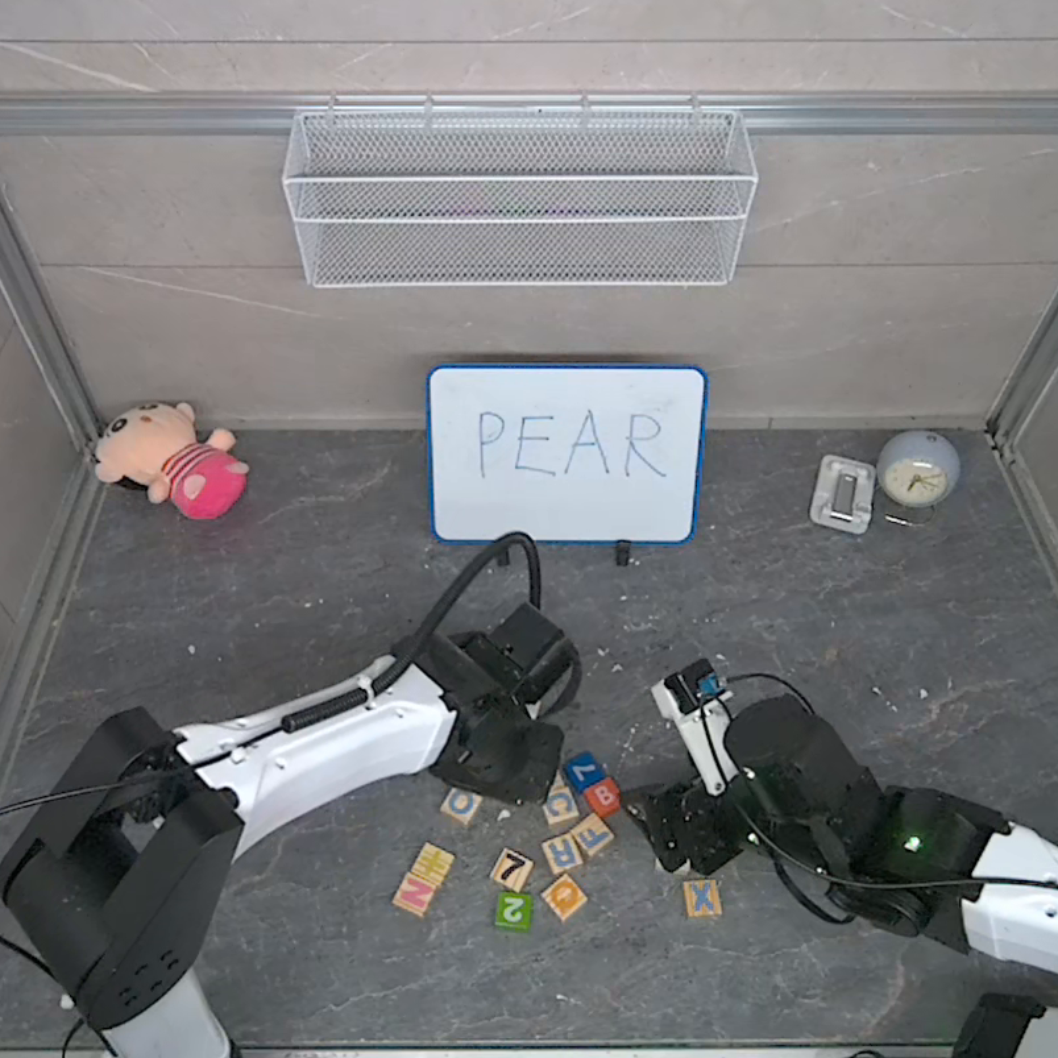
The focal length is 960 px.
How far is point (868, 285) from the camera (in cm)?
110.7
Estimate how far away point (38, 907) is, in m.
0.471
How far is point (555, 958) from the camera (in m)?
0.832
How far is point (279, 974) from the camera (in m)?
0.822
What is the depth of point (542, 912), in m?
0.851
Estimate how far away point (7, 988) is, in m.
0.820
